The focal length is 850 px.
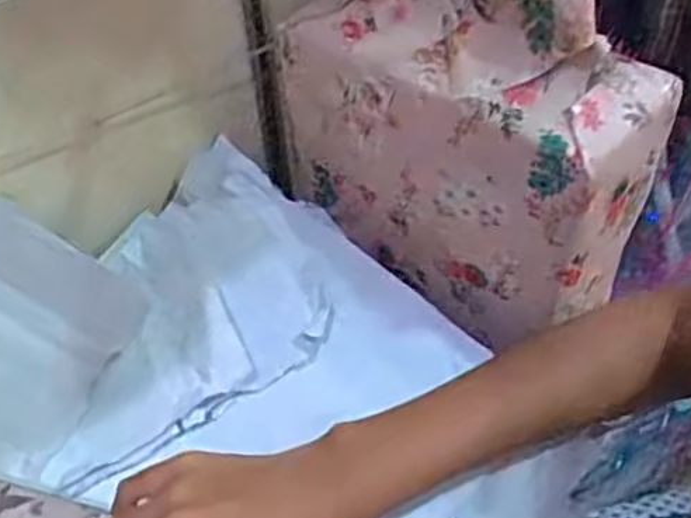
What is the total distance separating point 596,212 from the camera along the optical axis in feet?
1.476

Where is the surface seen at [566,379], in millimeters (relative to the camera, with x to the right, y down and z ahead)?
(117, 64, 451)

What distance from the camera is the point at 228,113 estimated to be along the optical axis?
564 millimetres

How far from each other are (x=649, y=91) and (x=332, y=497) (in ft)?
0.865

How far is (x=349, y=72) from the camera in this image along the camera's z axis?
48.5 cm

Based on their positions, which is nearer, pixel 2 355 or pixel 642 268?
pixel 2 355

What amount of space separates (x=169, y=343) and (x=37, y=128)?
0.509ft

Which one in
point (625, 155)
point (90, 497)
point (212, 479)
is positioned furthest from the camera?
point (90, 497)

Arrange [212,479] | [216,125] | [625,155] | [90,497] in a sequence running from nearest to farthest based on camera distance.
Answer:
[212,479], [625,155], [90,497], [216,125]

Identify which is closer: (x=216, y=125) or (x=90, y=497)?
(x=90, y=497)

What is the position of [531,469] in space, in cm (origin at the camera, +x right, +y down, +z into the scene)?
(10.5, 11.9, 47.9)

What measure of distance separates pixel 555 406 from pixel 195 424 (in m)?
0.221

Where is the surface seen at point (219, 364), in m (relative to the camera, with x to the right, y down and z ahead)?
(-0.079, 0.067, 0.532)

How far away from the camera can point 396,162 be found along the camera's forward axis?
0.508m

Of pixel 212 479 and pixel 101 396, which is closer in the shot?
pixel 212 479

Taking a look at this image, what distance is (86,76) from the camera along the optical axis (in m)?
0.514

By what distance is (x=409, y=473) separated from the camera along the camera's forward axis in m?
0.418

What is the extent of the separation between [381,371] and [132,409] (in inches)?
6.30

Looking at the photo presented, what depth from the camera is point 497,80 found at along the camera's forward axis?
450 mm

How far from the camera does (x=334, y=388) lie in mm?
547

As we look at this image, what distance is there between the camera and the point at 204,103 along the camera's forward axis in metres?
0.554

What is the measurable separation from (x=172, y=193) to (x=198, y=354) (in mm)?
118

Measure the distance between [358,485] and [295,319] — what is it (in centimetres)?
15.2
